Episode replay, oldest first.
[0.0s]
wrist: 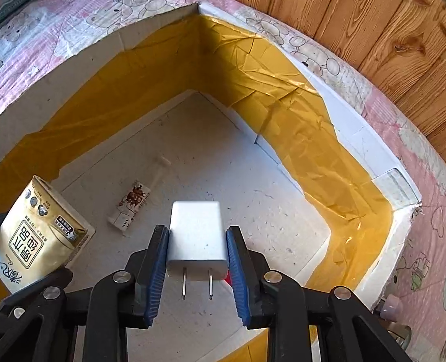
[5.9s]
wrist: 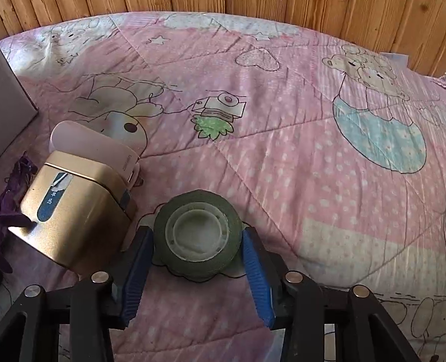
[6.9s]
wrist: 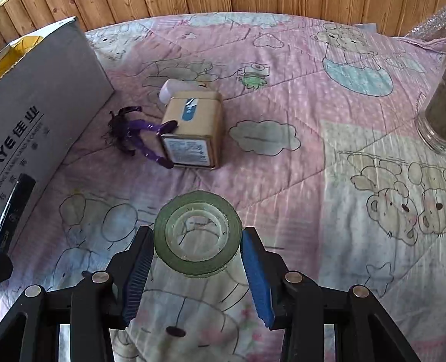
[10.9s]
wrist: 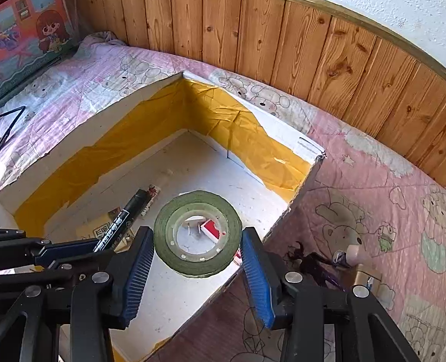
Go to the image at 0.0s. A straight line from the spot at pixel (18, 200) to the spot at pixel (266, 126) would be 205mm long.
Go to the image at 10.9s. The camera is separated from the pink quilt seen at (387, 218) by 331mm.
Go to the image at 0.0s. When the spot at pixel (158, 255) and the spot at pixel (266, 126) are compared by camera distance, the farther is the spot at pixel (266, 126).
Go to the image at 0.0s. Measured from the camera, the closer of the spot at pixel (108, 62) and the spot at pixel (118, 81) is the spot at pixel (108, 62).
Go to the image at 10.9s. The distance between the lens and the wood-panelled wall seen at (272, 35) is 403mm.
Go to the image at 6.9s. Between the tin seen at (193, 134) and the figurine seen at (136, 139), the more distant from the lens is the figurine.
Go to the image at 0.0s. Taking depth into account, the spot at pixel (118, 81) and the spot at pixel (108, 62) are 23mm apart.
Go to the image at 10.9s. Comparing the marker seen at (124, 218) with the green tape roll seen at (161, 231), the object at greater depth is the marker.
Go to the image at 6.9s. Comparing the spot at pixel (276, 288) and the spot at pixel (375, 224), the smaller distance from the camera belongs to the spot at pixel (276, 288).
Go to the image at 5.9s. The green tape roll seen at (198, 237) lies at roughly 122mm from the camera.
